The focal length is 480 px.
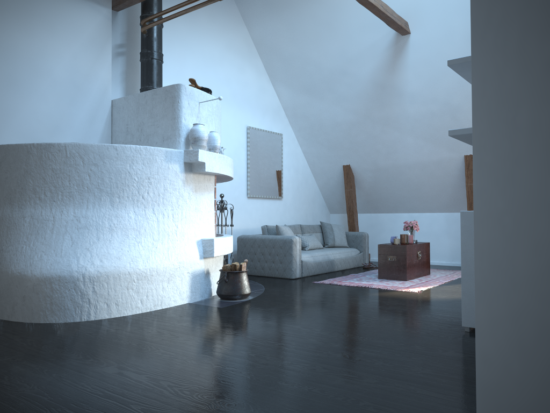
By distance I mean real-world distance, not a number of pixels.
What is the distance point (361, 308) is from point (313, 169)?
520 cm

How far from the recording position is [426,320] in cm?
402

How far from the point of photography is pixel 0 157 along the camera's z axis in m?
4.58

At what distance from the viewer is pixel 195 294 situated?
198 inches

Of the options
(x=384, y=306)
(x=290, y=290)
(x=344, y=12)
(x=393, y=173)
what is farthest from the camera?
(x=393, y=173)

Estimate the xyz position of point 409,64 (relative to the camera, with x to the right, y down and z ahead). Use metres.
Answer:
(2.00, -2.12, 7.12)

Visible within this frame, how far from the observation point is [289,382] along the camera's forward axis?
8.31 feet

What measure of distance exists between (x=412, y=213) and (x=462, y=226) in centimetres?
547

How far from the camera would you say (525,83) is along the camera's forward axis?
4.73 ft

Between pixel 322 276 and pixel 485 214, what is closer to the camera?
pixel 485 214

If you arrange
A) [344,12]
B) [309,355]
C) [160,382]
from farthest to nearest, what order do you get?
[344,12] > [309,355] > [160,382]

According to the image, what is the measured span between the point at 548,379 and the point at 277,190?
732 cm

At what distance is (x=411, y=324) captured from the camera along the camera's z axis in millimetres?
3887

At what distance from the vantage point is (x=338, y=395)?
2344 millimetres

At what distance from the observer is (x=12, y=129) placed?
4821 millimetres

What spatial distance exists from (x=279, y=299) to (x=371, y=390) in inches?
107

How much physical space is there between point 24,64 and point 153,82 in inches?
57.1

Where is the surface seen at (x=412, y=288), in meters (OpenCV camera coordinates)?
(1.67, 1.00, 5.81)

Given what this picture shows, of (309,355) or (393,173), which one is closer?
(309,355)

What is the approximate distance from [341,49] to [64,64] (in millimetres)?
4130

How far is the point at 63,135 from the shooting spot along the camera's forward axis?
5.24 metres

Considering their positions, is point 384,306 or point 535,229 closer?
point 535,229

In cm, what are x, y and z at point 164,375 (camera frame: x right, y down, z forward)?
(-62, 94, 266)
